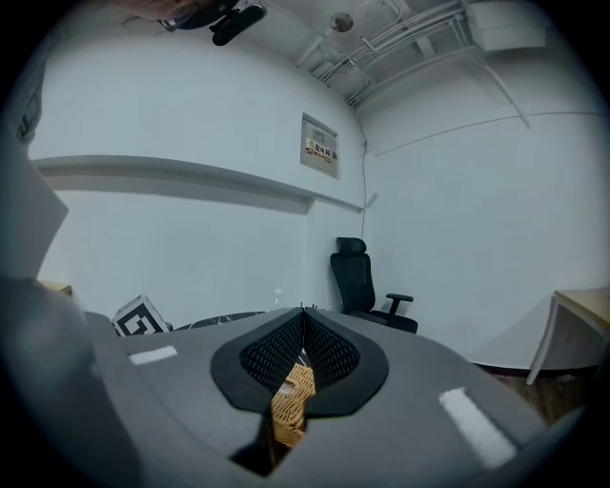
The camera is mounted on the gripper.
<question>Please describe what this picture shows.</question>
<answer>A wide-angle view from a gripper with black textured fingers shows a woven tan object between them, in a white-walled room with a black office chair, a table and exposed ceiling pipes.</answer>
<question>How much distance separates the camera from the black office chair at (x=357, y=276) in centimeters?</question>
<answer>116</answer>
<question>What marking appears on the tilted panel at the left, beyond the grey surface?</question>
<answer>It bears a black-and-white pattern of square, blocky shapes resembling a fiducial marker.</answer>
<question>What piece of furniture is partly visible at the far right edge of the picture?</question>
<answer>A table with a light wooden top.</answer>
